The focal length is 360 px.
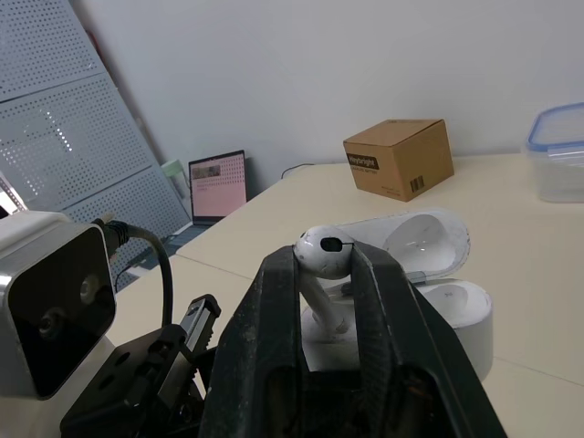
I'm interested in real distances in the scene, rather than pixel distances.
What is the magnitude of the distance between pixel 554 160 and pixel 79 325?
1.498 ft

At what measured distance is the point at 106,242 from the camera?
0.132 meters

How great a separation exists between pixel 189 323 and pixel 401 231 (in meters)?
0.110

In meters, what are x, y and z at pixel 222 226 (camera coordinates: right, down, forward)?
(-0.148, 0.012, 0.753)

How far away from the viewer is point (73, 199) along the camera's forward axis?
1203 mm

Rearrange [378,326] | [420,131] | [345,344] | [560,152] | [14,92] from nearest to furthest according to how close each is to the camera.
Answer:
[378,326]
[345,344]
[560,152]
[420,131]
[14,92]

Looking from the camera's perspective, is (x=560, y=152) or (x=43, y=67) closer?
(x=560, y=152)

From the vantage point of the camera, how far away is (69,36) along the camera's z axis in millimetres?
1165

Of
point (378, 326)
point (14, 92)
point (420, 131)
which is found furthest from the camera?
point (14, 92)

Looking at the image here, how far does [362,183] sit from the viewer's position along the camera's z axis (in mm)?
636

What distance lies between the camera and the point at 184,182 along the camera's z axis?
1356mm

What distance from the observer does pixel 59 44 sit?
1149 millimetres

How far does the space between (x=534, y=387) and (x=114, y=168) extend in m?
1.343

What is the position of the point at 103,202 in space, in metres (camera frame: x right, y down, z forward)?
(-0.668, -0.068, 1.258)

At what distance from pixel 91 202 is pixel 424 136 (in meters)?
1.137

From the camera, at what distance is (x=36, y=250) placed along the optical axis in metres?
0.098

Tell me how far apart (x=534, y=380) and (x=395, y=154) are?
0.347m

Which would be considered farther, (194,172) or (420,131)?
(194,172)

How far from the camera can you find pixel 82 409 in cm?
11.2

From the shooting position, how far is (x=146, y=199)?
1347 millimetres

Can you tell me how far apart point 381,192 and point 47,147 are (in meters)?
1.109

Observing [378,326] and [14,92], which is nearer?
[378,326]

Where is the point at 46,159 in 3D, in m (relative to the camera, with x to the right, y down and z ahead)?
(-0.800, -0.201, 1.151)
